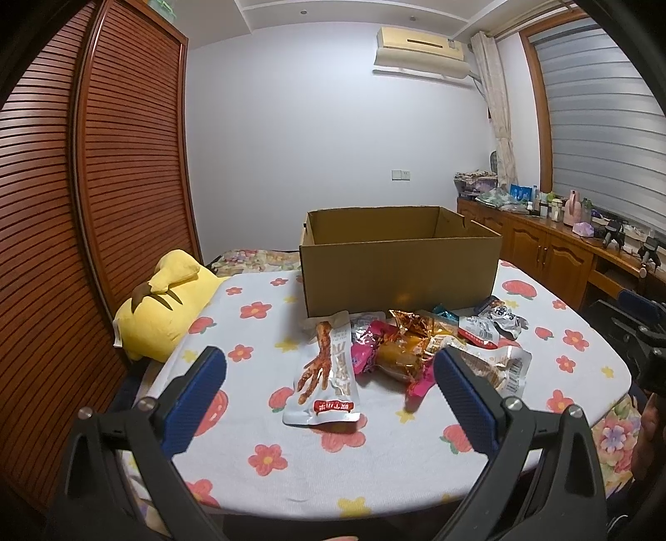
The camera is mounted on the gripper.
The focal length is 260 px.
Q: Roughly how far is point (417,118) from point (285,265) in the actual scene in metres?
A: Approximately 1.80 metres
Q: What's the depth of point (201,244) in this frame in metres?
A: Approximately 2.27 metres
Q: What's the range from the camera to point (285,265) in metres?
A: Approximately 1.41 metres
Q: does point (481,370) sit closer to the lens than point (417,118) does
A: Yes
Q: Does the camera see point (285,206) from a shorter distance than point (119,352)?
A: No
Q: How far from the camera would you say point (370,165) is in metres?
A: Approximately 2.09 metres
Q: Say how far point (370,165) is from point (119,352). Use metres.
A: Approximately 2.20 metres
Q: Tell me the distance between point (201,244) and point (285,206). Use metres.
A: Approximately 0.92 metres
